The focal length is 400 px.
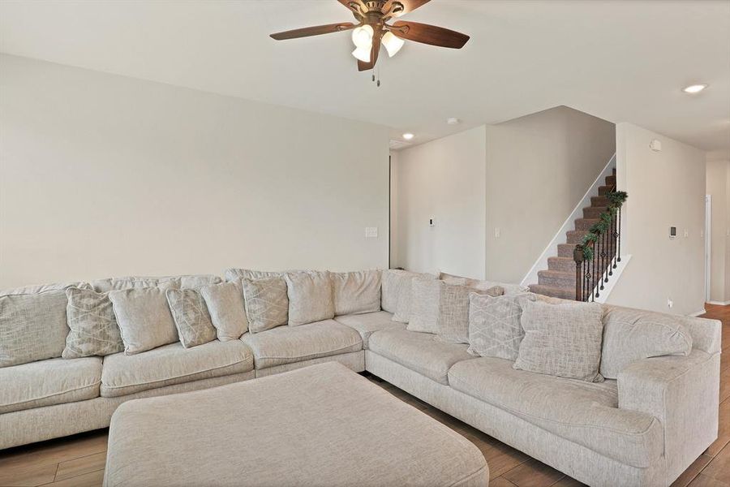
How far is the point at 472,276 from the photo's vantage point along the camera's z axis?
5277 mm

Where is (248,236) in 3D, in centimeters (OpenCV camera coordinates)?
(-120, -7, 413)

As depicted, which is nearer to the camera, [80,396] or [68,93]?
[80,396]

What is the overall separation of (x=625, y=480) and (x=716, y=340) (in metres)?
0.98

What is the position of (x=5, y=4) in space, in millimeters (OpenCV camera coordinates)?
(-2166, -1438, 2408)

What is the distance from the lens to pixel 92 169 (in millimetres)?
3406

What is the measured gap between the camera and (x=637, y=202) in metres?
4.82

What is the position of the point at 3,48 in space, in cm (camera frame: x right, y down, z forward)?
(-270, -146, 299)

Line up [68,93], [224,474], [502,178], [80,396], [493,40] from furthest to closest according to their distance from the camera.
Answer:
[502,178] > [68,93] > [493,40] > [80,396] > [224,474]

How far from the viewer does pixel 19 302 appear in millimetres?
2551

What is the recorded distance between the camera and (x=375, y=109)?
173 inches

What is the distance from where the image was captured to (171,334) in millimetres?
2898

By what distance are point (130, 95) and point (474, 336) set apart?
3518mm

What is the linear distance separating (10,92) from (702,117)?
6.61 meters

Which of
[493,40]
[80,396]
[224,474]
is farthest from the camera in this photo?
[493,40]

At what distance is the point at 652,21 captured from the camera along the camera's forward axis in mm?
2445

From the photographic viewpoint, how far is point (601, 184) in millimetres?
6625

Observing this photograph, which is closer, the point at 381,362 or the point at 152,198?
the point at 381,362

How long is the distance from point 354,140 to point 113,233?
273 centimetres

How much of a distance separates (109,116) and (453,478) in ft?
12.4

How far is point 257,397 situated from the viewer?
6.50 feet

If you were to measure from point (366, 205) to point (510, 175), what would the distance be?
2.00 metres
